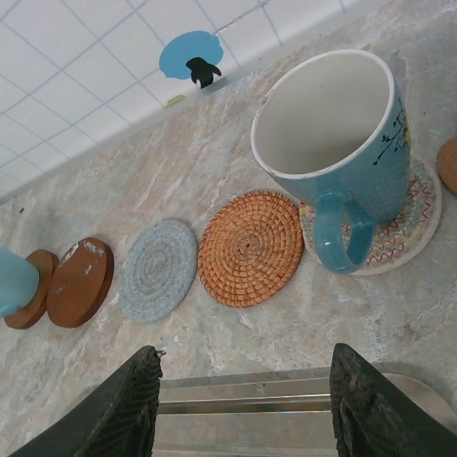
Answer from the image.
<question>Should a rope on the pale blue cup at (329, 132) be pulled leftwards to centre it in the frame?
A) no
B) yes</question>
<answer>B</answer>
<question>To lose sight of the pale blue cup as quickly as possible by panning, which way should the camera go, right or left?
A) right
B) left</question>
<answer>B</answer>
